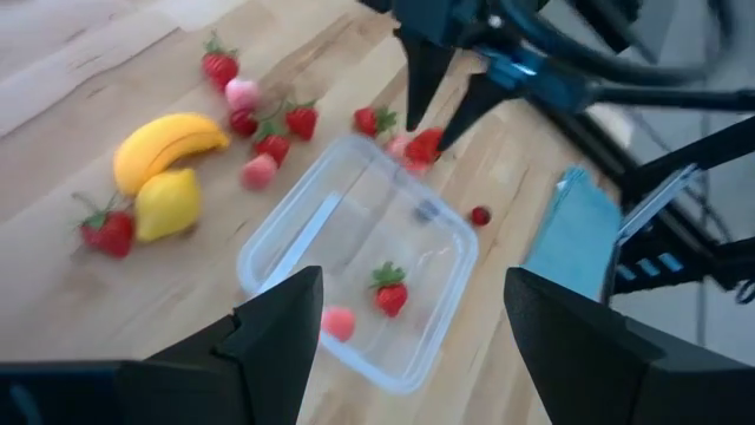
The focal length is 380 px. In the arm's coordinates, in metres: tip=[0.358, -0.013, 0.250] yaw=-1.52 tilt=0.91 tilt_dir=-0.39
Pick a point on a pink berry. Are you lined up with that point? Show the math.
Pink berry: pixel (261, 169)
Going straight down, the gripper lands at: (246, 356)
Error right in the picture ≈ -0.015 m, ignoring height (the point only appears right of the landing spot because of the viewpoint)
Error up in the picture ≈ 0.154 m
Picture right, in the arm's axes = (cos(yaw), sin(yaw)) = (cos(-1.52), sin(-1.52)) = (0.051, -0.999)
Picture up, in the arm's axes = (-sin(yaw), cos(yaw)) = (0.999, 0.051)
Move = error right * picture right + error up * picture up = -0.015 * (0.051, -0.999) + 0.154 * (0.999, 0.051) = (0.153, 0.023) m
Goal = tip + move = (0.358, -0.013) + (0.153, 0.023) = (0.511, 0.010) m
Distance to move = sqrt(0.153^2 + 0.023^2) = 0.155 m
Lined up (within 0.02 m)? 0.155 >= 0.02, so no
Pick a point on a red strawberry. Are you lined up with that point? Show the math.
Red strawberry: pixel (106, 228)
Going straight down, the gripper lands at: (246, 356)
Error right in the picture ≈ -0.113 m
Error up in the picture ≈ 0.078 m
Picture right, in the arm's axes = (cos(yaw), sin(yaw)) = (cos(-1.52), sin(-1.52)) = (0.051, -0.999)
Picture up, in the arm's axes = (-sin(yaw), cos(yaw)) = (0.999, 0.051)
Move = error right * picture right + error up * picture up = -0.113 * (0.051, -0.999) + 0.078 * (0.999, 0.051) = (0.072, 0.117) m
Goal = tip + move = (0.358, -0.013) + (0.072, 0.117) = (0.430, 0.104) m
Distance to move = sqrt(0.072^2 + 0.117^2) = 0.137 m
Lined up (within 0.02 m)? 0.137 >= 0.02, so no
